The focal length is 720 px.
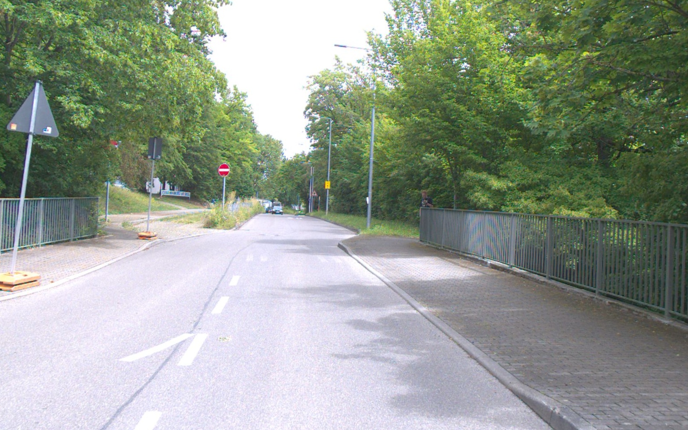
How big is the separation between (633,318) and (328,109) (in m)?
59.8

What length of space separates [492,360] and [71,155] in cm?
1525

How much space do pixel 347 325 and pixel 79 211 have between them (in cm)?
1260

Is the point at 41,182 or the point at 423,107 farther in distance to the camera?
the point at 423,107

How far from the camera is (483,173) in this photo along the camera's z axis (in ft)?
61.7

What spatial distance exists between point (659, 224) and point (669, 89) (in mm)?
1825

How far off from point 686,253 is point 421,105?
14.6m

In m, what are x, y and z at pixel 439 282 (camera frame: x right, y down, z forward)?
(1.74, 1.16, 13.20)

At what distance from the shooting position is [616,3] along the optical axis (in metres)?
8.15

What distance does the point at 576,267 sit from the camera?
1188 centimetres

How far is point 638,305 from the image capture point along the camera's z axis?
984 cm

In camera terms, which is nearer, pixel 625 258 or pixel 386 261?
pixel 625 258

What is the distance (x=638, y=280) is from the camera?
9.80 meters

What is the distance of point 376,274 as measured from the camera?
14768mm

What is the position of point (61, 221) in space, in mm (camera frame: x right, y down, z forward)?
(-7069, 161, 17887)

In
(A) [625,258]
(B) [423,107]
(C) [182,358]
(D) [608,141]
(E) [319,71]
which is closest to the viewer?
(C) [182,358]

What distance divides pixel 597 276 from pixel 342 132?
5265cm

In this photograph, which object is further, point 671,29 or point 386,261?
point 386,261

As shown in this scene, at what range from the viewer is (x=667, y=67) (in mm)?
7626

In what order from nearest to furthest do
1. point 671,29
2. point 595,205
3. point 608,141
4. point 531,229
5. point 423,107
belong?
point 671,29
point 531,229
point 595,205
point 423,107
point 608,141

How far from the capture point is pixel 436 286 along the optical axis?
41.0ft

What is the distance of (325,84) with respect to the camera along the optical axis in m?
64.7

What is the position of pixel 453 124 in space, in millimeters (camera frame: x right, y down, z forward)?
(3309, -2592, 21661)
